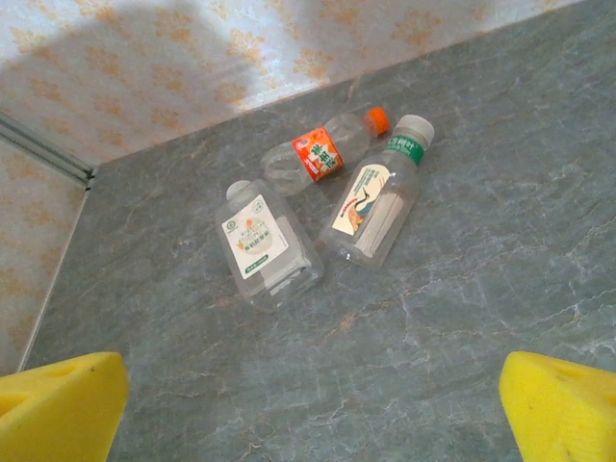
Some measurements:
<question>So is the white-capped bottle at pixel 274,262 left of the fingers, or right of them?
1) left 2) right</question>
<answer>1</answer>
<question>Could you work out how far sideways the hand has to go to line up with the orange cap at pixel 377,120?
1) right 8 cm 2) left 8 cm</question>
<answer>1</answer>
<question>From the camera, how far is the white-capped bottle at pixel 274,262?
1) 38 cm 2) 82 cm</question>
<answer>1</answer>
<question>Would a 30 cm advance of the TCP along its approach vector fall short of the orange cap at pixel 377,120?
1) Yes 2) No</question>
<answer>1</answer>
